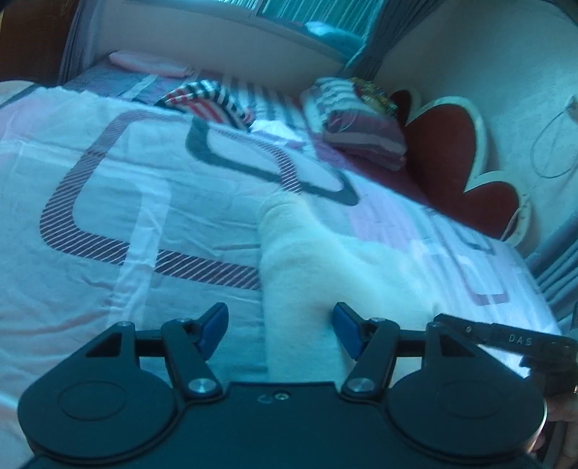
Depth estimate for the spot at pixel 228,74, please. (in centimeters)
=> 149.2 centimeters
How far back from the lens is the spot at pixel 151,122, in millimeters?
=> 300 millimeters
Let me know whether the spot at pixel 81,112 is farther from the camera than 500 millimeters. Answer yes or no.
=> no
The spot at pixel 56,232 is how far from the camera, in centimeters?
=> 15.4 centimeters
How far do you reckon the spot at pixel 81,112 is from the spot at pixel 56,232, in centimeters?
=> 21.7 centimeters
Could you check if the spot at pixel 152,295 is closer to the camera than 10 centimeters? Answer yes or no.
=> no
